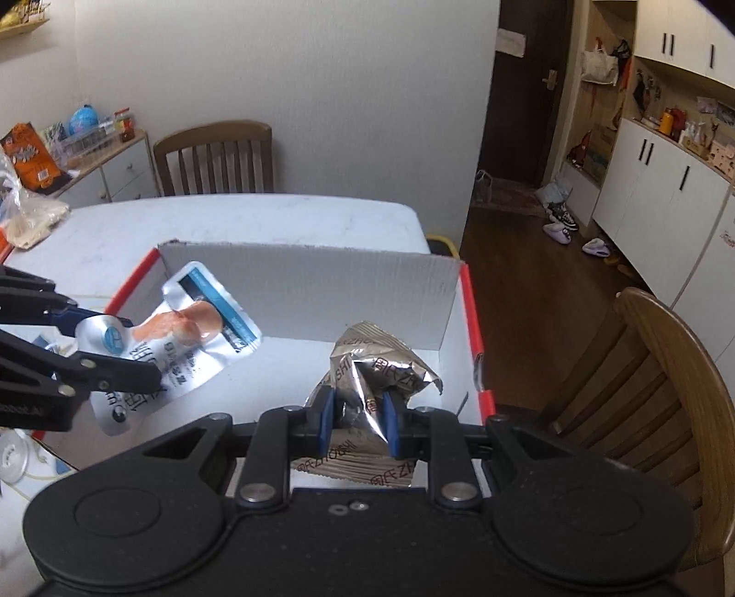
Of point (x=259, y=302) and point (x=516, y=432), the one nearer the lens is point (x=516, y=432).
Straight-line distance, point (x=540, y=378) to point (x=116, y=467): 52.8 in.
In camera coordinates, point (x=540, y=378) has a depth of 46.4 in.
Straight-line distance, point (x=268, y=390) to point (x=259, y=302): 2.8 in.
In camera coordinates, point (x=267, y=290) has a depth of 10.2 in.
Comparing point (x=226, y=275) and point (x=116, y=467), the more distant object is point (x=226, y=275).
The camera sees point (x=268, y=390) at a depth of 10.2 in.
